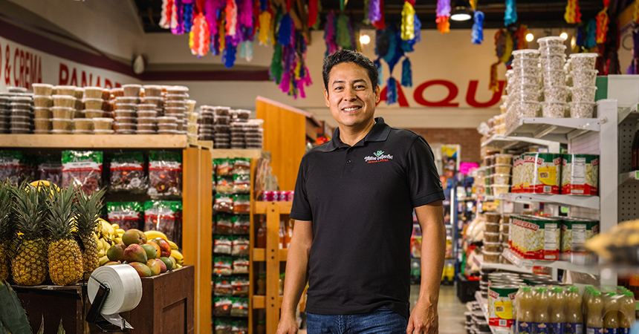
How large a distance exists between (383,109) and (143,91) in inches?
341

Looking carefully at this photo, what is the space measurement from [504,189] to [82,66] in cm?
677

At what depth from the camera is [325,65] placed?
219cm

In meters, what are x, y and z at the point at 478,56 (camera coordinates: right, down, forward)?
(3.35, -2.35, 11.94)

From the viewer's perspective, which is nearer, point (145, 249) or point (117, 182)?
point (145, 249)

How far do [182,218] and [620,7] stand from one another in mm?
9177

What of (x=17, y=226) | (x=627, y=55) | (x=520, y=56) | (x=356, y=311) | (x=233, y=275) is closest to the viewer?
(x=356, y=311)

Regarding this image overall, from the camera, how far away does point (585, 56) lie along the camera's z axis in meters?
3.64

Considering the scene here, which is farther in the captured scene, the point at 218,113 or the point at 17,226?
the point at 218,113

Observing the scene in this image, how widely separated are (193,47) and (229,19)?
53 cm

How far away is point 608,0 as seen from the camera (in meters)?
7.07

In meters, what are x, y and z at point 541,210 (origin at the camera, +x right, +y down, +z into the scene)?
(2.27, 0.44, 5.77)

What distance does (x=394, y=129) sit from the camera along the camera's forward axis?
2064 millimetres

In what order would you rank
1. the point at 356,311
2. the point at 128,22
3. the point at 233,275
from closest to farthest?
the point at 356,311 < the point at 233,275 < the point at 128,22

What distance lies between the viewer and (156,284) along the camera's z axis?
244 centimetres

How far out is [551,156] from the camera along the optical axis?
347 centimetres

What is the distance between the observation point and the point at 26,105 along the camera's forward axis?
13.3 ft

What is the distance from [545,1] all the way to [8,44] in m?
9.33

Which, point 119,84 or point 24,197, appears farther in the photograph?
point 119,84

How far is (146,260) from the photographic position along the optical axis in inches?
99.4

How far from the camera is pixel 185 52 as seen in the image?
40.5 ft

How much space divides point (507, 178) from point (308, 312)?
391 cm

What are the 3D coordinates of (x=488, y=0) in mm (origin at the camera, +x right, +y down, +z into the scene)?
(3252, -3209, 10859)
